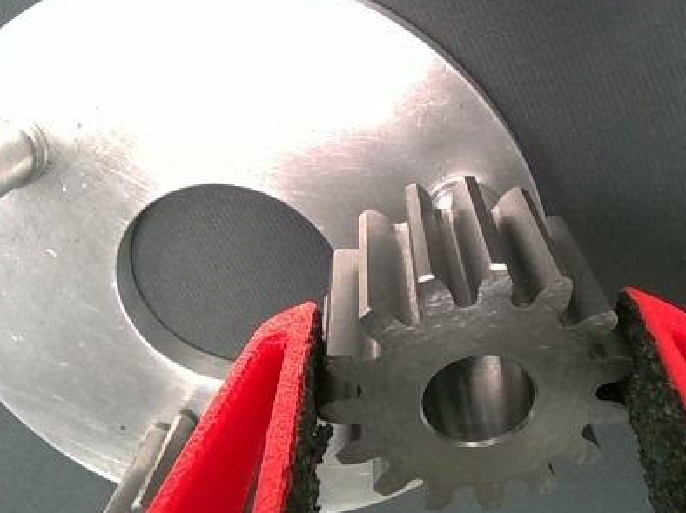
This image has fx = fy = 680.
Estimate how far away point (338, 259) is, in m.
0.099
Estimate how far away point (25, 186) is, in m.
0.135
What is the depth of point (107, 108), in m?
0.130
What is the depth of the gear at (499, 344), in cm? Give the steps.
Physical size: about 3.8 cm
Endpoints: (328, 336), (625, 351)
Size in pixels = sqrt((625 - 328)^2 + (351 - 336)^2) = 297 px
Depth = focal length * physical size / size in pixels = 680 * 3.8 / 297 = 8.7 cm
